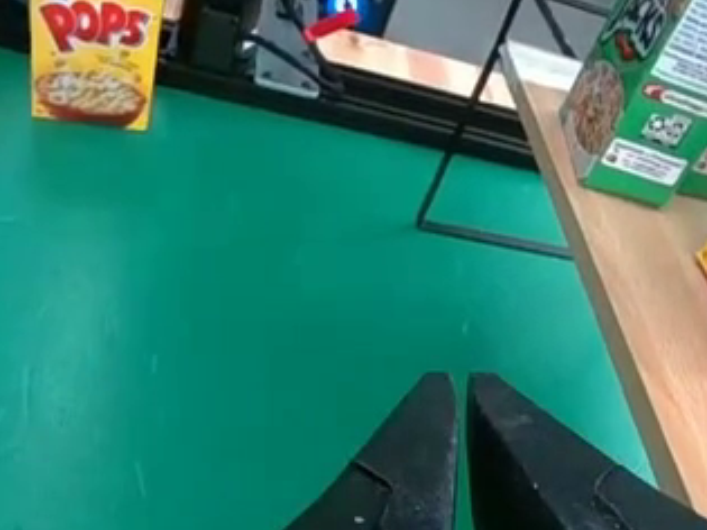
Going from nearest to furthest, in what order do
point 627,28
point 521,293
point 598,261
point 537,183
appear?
point 598,261 < point 627,28 < point 521,293 < point 537,183

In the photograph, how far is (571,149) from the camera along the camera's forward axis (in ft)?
1.14

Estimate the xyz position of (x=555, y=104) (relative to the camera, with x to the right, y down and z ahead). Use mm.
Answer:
(109, -86, 387)

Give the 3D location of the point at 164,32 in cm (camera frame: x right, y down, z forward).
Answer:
(-14.3, -17.8, 57.5)

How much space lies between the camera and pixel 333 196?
521 mm

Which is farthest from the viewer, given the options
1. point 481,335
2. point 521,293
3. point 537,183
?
point 537,183

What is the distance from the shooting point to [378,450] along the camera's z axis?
78 millimetres

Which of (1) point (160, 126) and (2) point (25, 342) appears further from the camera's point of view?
(1) point (160, 126)

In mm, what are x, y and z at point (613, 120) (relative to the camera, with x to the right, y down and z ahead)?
(115, -64, 316)

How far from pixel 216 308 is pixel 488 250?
0.21 metres

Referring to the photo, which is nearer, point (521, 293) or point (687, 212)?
point (687, 212)

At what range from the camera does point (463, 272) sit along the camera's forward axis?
500 mm

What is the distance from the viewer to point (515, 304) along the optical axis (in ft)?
1.61

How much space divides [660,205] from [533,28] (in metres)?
3.19

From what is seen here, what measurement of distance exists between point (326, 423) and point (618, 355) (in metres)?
0.17

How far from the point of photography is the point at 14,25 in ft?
1.76

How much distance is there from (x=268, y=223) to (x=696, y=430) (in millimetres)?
311

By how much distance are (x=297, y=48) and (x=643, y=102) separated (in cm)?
35.2

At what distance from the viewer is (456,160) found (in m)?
0.61

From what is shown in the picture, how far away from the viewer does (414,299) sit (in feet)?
1.53

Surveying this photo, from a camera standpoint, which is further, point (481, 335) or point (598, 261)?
point (481, 335)

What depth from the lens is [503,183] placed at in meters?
0.60

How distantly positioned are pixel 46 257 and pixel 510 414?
1.211 ft
